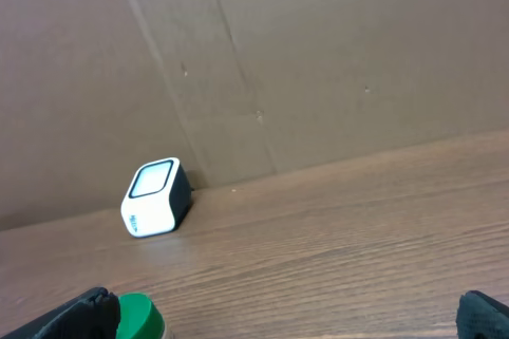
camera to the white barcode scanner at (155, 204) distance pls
54.8 centimeters
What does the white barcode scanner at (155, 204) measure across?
11.8 centimeters
